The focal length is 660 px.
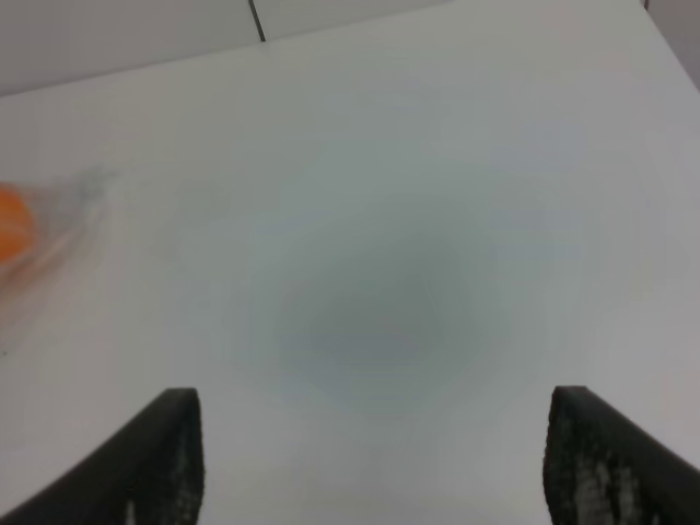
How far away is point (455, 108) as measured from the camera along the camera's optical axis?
570mm

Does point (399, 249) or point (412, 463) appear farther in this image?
point (399, 249)

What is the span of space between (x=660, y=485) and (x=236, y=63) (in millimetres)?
658

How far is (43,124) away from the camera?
67.1 cm

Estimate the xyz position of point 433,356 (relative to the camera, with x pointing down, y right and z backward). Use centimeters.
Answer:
(5.7, 5.5, -42.0)

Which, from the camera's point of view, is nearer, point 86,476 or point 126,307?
point 86,476

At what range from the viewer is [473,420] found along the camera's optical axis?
388mm

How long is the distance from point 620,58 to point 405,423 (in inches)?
15.06

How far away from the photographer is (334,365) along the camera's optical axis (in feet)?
1.407

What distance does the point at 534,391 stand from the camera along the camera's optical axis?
393 millimetres

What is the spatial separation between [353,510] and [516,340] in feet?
0.474

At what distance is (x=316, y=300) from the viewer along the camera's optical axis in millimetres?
466

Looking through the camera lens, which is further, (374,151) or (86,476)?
(374,151)

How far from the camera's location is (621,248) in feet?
1.467

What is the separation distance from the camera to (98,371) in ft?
1.519

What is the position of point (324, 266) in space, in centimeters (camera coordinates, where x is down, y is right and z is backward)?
(0.0, -1.7, -48.5)

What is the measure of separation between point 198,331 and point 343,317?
0.105m
